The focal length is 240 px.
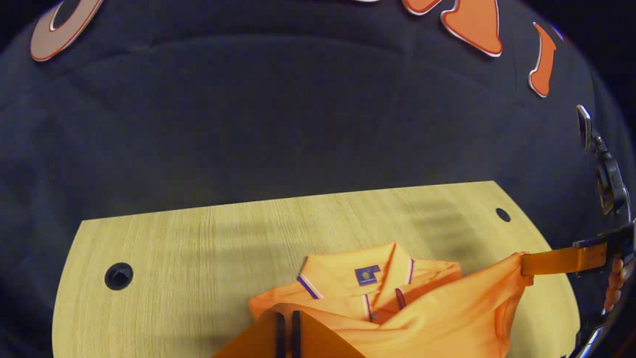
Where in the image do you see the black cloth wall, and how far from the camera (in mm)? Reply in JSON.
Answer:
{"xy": [260, 114], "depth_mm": 287}

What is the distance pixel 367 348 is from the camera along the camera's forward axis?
0.177 meters

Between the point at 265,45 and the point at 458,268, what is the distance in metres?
0.456

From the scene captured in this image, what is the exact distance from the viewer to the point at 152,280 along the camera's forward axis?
24.1 centimetres

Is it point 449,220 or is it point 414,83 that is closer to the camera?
point 414,83

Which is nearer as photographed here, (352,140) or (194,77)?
(194,77)

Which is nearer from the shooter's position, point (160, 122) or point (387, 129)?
point (160, 122)

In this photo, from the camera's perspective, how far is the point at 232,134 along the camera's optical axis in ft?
0.961

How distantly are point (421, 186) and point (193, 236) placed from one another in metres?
0.484

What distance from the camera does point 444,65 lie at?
0.281 meters

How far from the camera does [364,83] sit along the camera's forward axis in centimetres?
28.5

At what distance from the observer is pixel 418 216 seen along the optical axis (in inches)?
16.94

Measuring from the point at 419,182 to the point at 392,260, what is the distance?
0.243 metres

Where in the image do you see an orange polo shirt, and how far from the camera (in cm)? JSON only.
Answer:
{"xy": [407, 320], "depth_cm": 20.7}

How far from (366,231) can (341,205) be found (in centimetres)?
7.3

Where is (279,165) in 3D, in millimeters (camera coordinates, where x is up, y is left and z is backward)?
(24, 58, -357)

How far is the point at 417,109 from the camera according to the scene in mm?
338

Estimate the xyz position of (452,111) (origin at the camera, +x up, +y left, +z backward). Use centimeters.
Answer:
(14.4, -24.2, -35.5)

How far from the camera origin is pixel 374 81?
0.285 metres

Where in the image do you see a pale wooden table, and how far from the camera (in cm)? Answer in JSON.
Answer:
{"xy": [172, 261], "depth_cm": 27.7}
